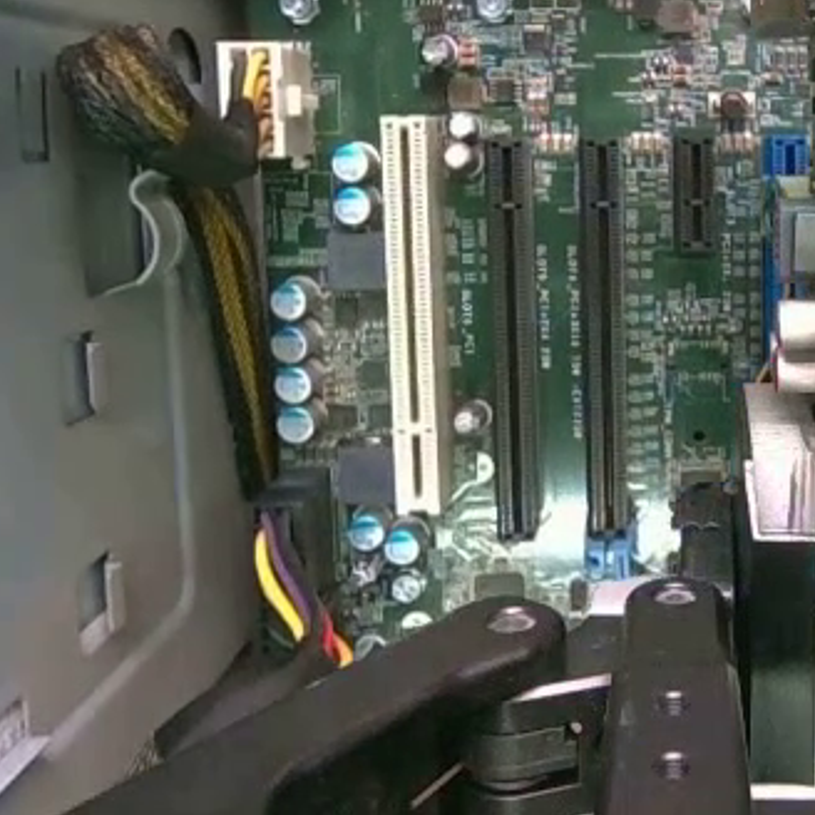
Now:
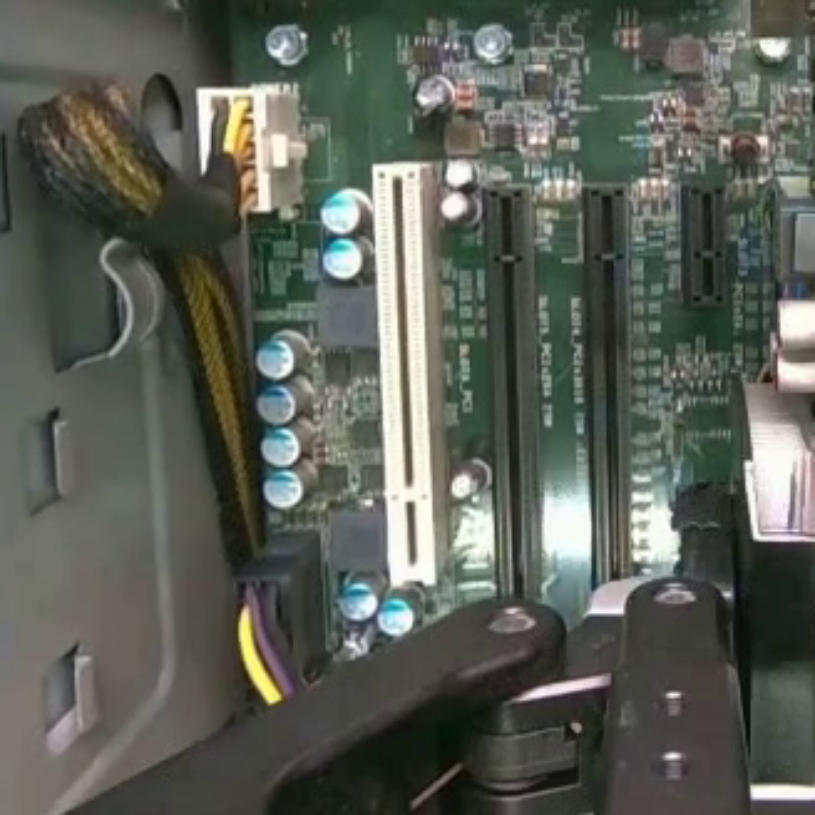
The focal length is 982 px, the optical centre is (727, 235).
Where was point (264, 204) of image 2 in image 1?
[279, 151]
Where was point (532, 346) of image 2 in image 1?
[531, 291]
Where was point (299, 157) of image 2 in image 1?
[312, 109]
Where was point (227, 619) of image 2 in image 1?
[244, 542]
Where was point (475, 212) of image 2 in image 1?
[477, 163]
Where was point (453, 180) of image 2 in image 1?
[456, 131]
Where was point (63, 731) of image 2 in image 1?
[95, 631]
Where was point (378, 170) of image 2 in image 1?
[386, 121]
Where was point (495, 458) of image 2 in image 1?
[496, 397]
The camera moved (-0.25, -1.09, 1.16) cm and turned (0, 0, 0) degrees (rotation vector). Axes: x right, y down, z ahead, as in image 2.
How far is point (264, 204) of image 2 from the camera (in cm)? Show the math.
Match in image 1: (279, 151)
Lens distortion: small
Without the rotation = (279, 151) rotated by (0, 0, 0) degrees = (279, 151)
Shift in y = 151 - 204 = -53 px
Pixels from centre = 151 - 235 = -84 px
Depth = (focal length * move down - pixels from centre * move ahead) / shift = (982 * (-1.09) - (-84) * 1.16) / (-53) = (-1070.38 - (-97.44)) / (-53) = -972.94 / (-53) = 18.4 cm
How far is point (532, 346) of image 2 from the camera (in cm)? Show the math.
Match in image 1: (531, 291)
Lens distortion: small
Without the rotation = (531, 291) rotated by (0, 0, 0) degrees = (531, 291)
Shift in y = 291 - 346 = -55 px
Pixels from centre = 291 - 235 = 56 px
Depth = (focal length * move down - pixels from centre * move ahead) / shift = (982 * (-1.09) - 56 * 1.16) / (-55) = (-1070.38 - 64.96) / (-55) = -1135.34 / (-55) = 20.6 cm
